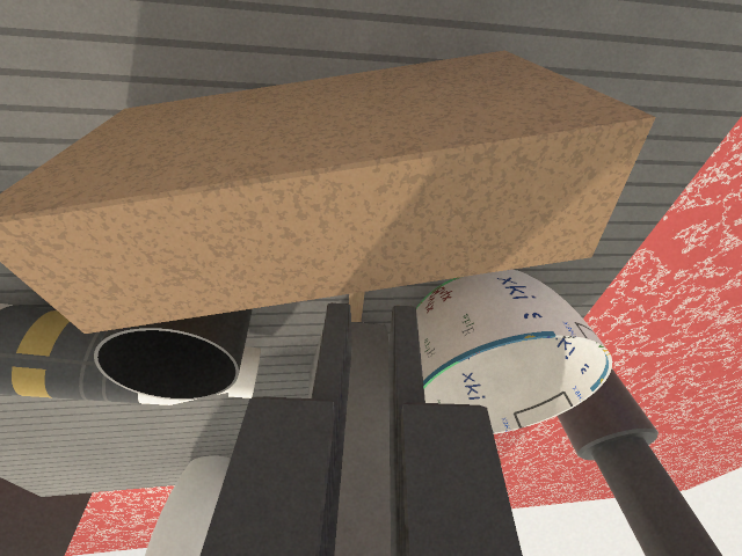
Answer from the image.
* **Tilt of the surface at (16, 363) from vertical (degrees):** 48
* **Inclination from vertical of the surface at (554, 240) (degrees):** 90
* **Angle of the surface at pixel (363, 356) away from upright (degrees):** 0
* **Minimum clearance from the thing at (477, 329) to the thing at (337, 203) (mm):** 64
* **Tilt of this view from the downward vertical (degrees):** 43
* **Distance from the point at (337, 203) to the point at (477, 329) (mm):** 113
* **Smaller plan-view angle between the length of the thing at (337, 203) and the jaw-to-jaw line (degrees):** 8
